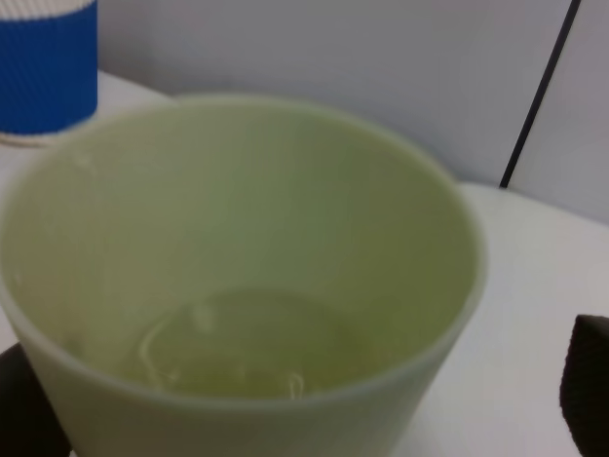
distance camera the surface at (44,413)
It's roughly 10.6 cm from the lens.
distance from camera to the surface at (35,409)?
That's 10.3 cm.
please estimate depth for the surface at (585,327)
That's 11.6 cm.
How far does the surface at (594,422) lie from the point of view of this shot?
Estimated at 11.1 cm.
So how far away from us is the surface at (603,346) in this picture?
The depth is 10.8 cm.
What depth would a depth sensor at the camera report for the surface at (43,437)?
Somewhere near 10.6 cm.
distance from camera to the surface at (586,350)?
Around 11.4 cm.
